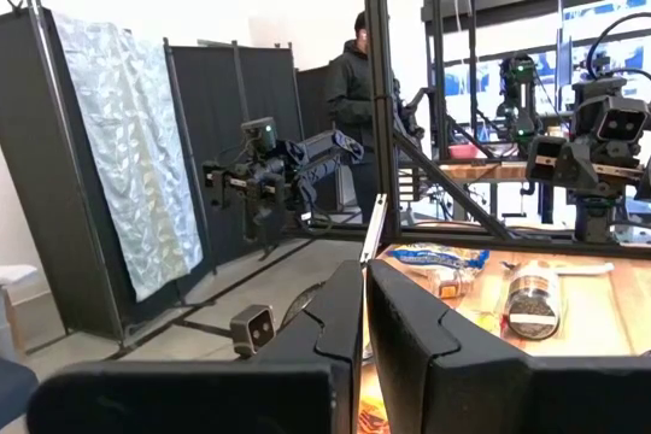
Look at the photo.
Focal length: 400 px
1. Does pointing the jaws straight at the small jar at column 534, row 301 require an upward or a downward shift in the gripper camera image?
a. down
b. up
a
2. Tell me if the small jar at column 534, row 301 is further right than the fingers.
a. Yes
b. No
a
